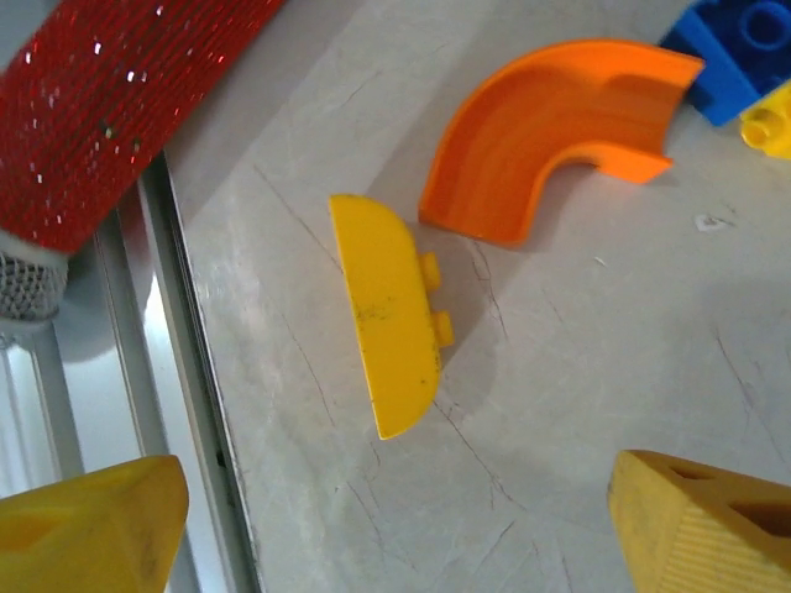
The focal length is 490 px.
(1) Scanning the image like a line of Arabic text, which would you come to first, the orange arch or the yellow lego at column 389, row 315?
Solution: the orange arch
(2) If the image's left-right axis were kept as is, which side of the orange arch would the yellow lego at column 389, row 315 be on: left or right?
Solution: left
